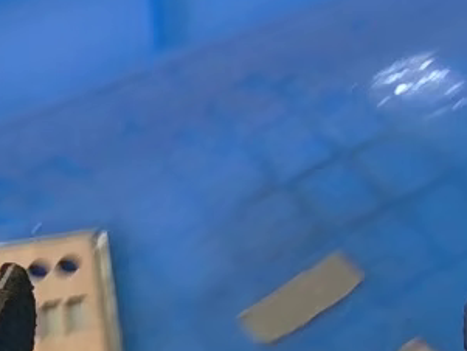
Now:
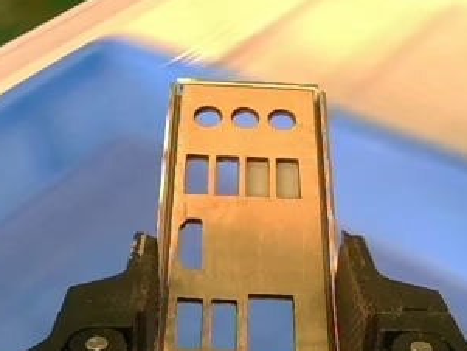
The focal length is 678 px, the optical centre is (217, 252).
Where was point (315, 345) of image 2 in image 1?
moved
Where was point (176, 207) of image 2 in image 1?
moved
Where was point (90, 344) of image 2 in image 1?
on the gripper
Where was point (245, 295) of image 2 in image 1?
moved
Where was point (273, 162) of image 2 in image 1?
moved
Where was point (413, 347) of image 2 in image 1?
on the gripper
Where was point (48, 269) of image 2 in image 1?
[331, 76]
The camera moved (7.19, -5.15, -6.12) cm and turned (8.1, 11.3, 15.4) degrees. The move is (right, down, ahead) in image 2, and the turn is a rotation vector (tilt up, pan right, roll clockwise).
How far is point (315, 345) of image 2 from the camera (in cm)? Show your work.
Match in image 1: it moved, so can't triangulate
Estimated depth ≈ 15.8 cm
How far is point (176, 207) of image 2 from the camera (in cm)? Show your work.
Match in image 1: it moved, so can't triangulate
Estimated depth ≈ 17.9 cm
